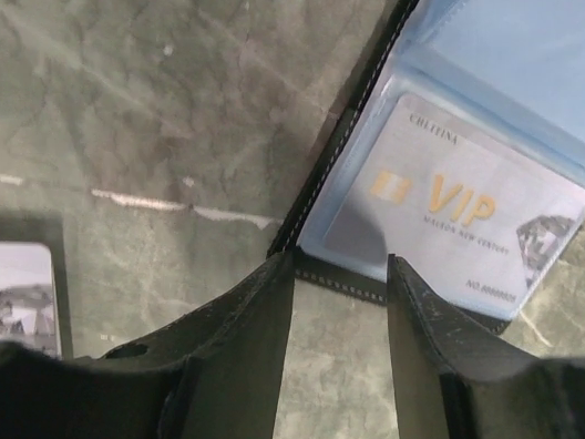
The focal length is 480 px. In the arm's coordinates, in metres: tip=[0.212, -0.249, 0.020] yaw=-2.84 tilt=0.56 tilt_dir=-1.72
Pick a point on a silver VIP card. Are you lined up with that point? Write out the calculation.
Silver VIP card: at (455, 203)
Spot straight below the gripper: (335, 257)
Gap right in the image: about 0.040 m
Gap up in the image: about 0.016 m
Image right, in the arm's axes = (cos(yaw), sin(yaw)) = (cos(-2.84), sin(-2.84)) = (-0.955, -0.297)
Image up, in the arm's axes = (-sin(yaw), cos(yaw)) = (0.297, -0.955)
Move = gap right * image right + gap up * image up = 0.040 * (-0.955, -0.297) + 0.016 * (0.297, -0.955) = (-0.033, -0.027) m
Target = tip + move = (0.212, -0.249) + (-0.033, -0.027) = (0.179, -0.276) m
Distance to move = sqrt((-0.033)^2 + (-0.027)^2) = 0.043 m
Lined up (within 0.02 m)? 0.043 >= 0.02, so no
